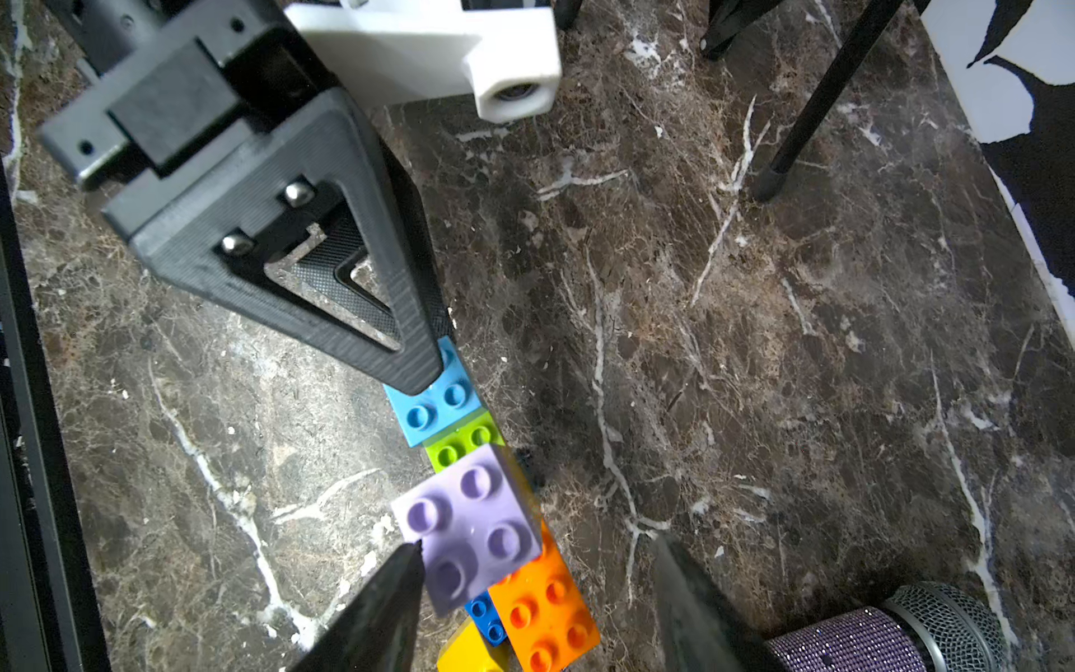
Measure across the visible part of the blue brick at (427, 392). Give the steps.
Physical size ≈ 3.0 cm
Opposite edges: (394, 411), (465, 371)
Size in pixels = sqrt((465 - 394)^2 + (411 - 371)^2) = 81 px
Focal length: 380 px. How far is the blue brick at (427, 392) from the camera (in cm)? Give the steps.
Distance from the camera = focal length * physical size / size in pixels = 380 * 3.0 / 81 = 14.1 cm
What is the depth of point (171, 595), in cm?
23.5
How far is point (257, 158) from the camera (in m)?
0.095
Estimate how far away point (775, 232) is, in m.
0.290
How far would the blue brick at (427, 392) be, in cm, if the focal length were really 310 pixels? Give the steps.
Distance from the camera = focal length * physical size / size in pixels = 310 * 3.0 / 81 = 11.5 cm
